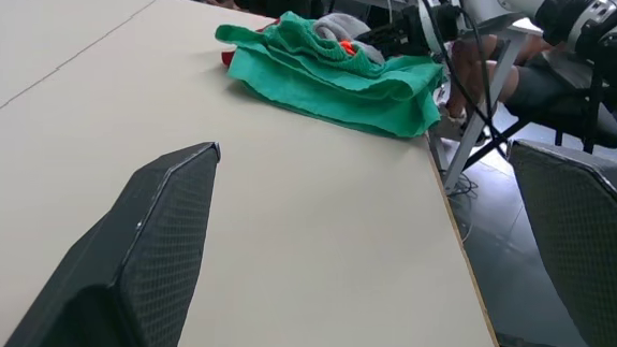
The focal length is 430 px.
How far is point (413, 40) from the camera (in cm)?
50.9
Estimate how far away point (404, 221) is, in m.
0.319
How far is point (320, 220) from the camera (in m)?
0.295
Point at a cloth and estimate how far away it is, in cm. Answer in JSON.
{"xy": [299, 71], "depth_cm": 44.8}
